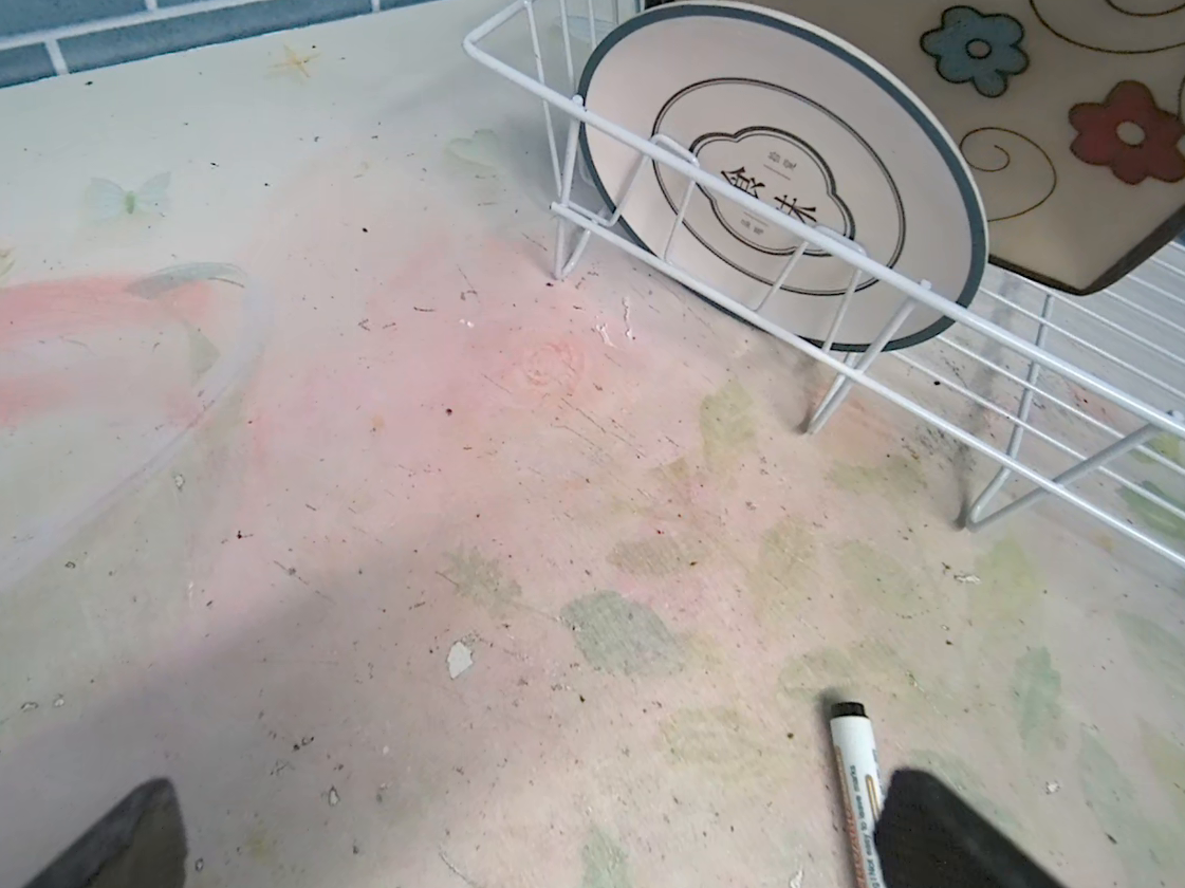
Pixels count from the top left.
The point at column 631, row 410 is 0.0 centimetres above the counter.
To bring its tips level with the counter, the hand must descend 17.4 centimetres.
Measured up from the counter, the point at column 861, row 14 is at 15.3 centimetres.
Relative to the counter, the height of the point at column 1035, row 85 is 15.6 centimetres.
